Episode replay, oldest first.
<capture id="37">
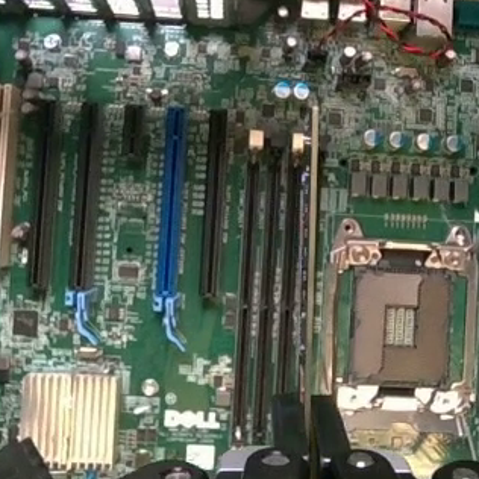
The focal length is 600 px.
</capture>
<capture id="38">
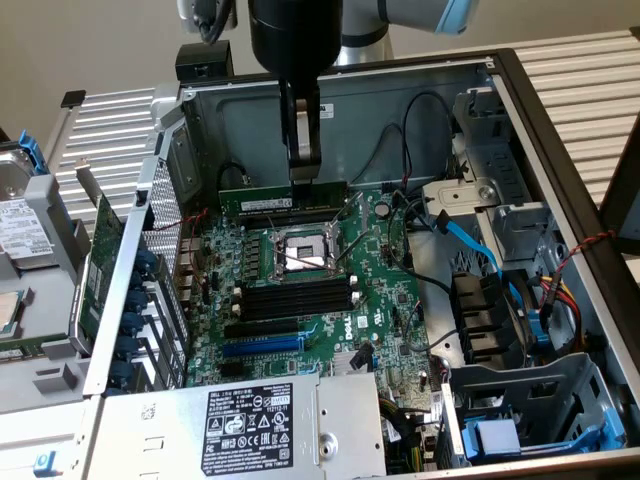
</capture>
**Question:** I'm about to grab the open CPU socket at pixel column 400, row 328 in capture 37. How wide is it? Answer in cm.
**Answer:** 7.7 cm

